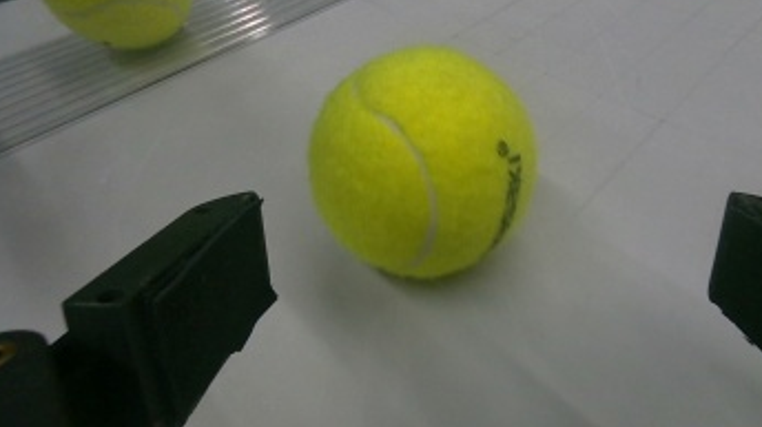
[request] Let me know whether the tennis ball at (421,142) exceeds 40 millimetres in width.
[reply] Yes.
